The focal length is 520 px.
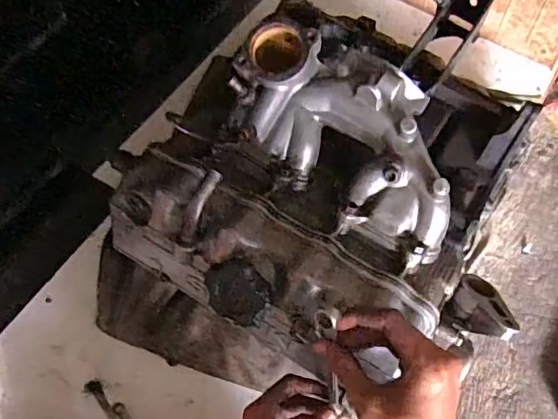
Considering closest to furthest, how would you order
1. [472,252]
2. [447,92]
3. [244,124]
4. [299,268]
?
[299,268], [244,124], [447,92], [472,252]

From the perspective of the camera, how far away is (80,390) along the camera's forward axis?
68.3cm

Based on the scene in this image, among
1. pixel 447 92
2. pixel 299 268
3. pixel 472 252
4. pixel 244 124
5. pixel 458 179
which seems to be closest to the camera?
pixel 299 268

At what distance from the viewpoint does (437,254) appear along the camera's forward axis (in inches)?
19.03

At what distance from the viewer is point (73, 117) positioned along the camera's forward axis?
0.747m

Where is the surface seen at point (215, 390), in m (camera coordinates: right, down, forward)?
(-0.083, 0.239, 0.682)

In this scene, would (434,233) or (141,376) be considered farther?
(141,376)

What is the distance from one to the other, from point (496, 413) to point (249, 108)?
1.120 metres

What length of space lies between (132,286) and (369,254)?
1.149 ft

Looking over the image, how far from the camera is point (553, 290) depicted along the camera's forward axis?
1381 mm

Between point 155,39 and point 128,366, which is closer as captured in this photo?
point 128,366

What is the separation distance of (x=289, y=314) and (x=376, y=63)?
0.795 feet

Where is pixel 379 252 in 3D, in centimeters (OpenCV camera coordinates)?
(9.3, 4.0, 47.3)

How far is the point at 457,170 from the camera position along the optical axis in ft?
1.895

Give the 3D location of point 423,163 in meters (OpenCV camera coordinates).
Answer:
(0.132, -0.041, 0.465)

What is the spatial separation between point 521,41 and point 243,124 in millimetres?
686

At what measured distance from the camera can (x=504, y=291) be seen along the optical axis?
1.412 metres

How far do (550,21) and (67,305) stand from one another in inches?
35.46

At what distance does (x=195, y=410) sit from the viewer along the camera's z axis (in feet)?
2.205

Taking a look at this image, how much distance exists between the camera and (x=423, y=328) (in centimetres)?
44.1

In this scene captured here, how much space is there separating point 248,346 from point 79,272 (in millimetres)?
276

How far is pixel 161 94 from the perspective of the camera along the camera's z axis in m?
0.856
